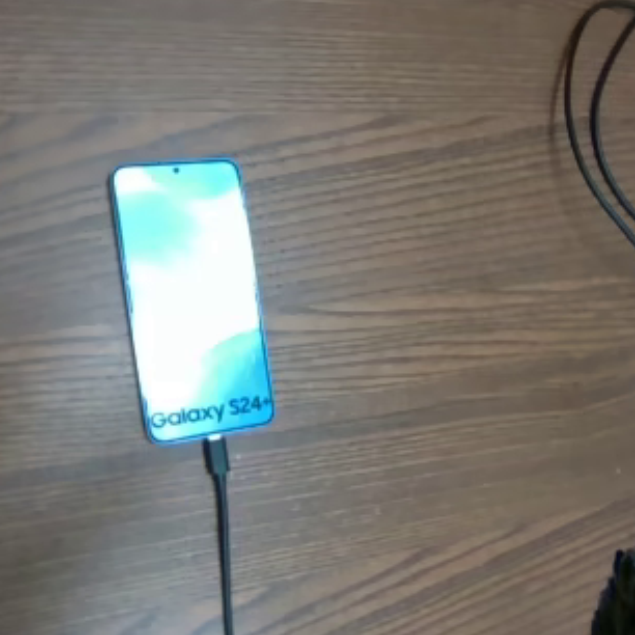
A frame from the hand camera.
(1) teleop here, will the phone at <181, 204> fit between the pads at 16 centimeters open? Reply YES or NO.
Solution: YES
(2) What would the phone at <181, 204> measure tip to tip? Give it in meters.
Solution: close to 0.156 meters
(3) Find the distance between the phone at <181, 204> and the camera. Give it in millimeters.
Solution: Depth: 385 millimeters.
